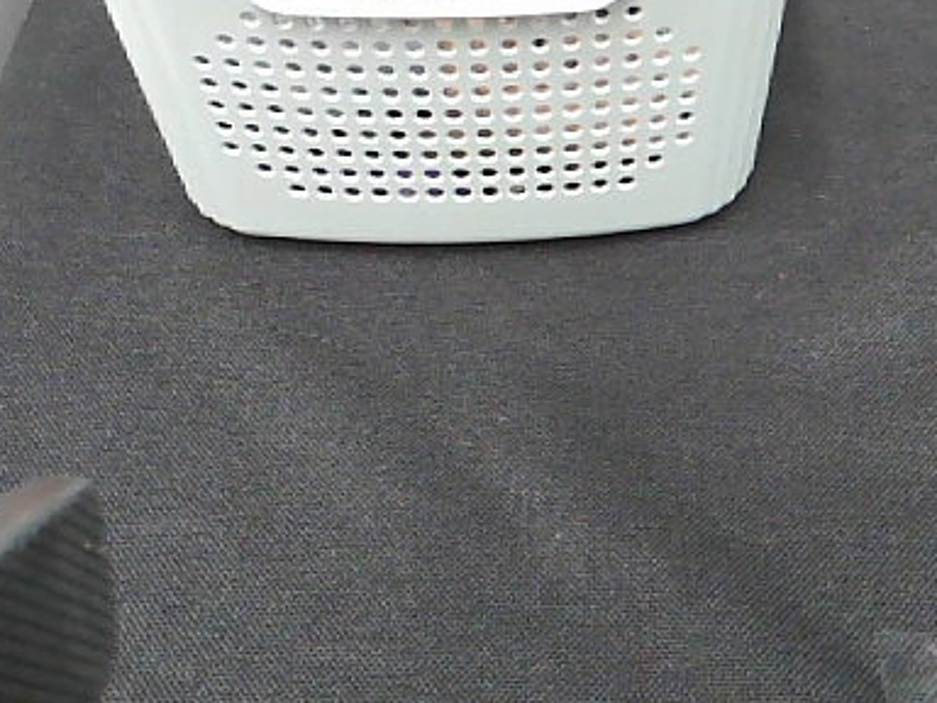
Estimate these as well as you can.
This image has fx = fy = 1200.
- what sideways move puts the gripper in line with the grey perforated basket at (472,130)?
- 3.6 centimeters to the left
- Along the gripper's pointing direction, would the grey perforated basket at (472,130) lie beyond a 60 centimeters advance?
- No
